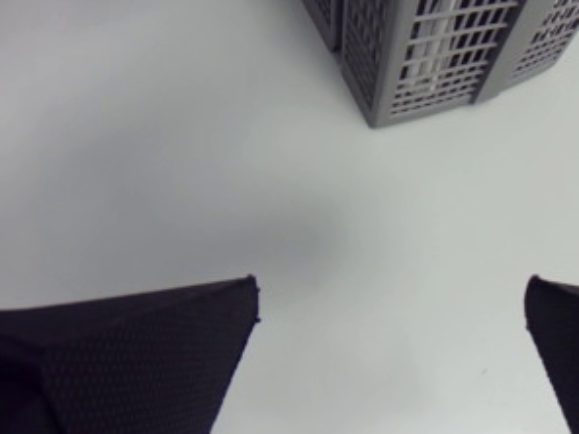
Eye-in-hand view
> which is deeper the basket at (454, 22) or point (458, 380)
point (458, 380)
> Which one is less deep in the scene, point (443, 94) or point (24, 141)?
point (443, 94)
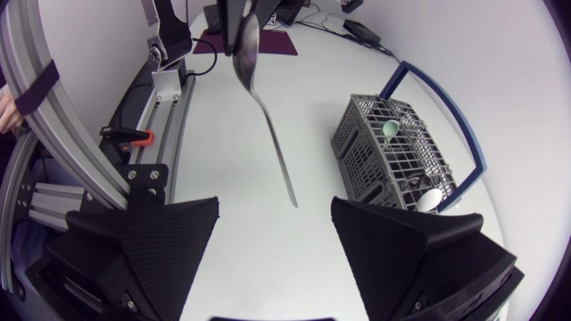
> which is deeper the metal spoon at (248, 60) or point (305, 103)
point (305, 103)
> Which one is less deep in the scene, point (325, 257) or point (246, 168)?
point (325, 257)
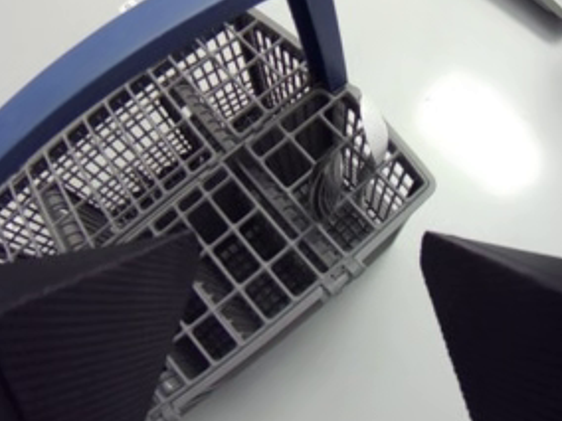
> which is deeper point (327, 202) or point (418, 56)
point (418, 56)
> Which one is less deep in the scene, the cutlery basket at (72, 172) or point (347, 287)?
the cutlery basket at (72, 172)
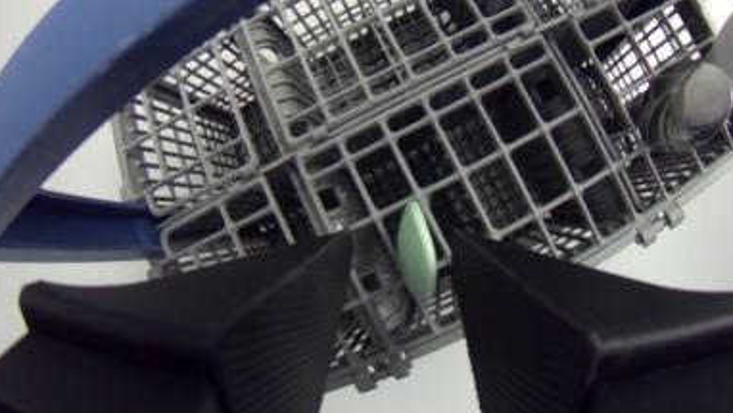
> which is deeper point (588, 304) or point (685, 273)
point (685, 273)
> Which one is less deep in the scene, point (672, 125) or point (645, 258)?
point (672, 125)
